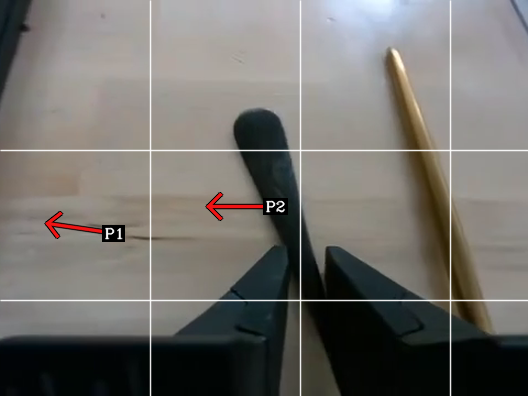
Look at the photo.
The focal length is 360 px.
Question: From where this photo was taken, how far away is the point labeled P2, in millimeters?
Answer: 113mm

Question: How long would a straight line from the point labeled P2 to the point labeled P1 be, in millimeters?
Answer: 50mm

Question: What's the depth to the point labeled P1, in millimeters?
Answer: 112mm

